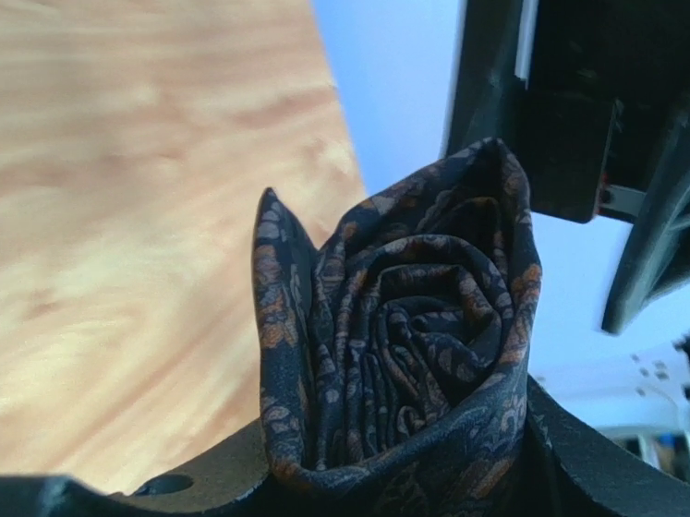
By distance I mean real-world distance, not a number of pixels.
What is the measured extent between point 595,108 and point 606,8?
1.25 inches

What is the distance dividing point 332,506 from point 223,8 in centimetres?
55.3

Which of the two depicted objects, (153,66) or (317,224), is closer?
(153,66)

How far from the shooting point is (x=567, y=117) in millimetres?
207

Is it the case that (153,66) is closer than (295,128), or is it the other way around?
(153,66)

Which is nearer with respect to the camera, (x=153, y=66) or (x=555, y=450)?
(x=555, y=450)

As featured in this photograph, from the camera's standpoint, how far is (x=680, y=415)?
452 mm

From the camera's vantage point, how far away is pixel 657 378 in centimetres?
47.1

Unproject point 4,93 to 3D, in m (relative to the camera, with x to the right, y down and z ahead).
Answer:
(-0.179, -0.087, 0.348)

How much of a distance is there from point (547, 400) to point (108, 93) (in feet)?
1.267

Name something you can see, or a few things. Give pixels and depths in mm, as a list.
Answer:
- coil [401, 327]: 109 mm

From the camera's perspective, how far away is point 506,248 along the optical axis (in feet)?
0.373

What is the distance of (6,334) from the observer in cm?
32.2

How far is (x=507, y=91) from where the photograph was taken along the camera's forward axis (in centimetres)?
20.0

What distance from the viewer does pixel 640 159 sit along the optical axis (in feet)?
0.640

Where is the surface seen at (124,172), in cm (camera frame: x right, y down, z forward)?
(-14.2, -5.6, 41.8)

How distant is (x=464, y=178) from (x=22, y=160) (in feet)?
0.994

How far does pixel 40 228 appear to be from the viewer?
0.352 m
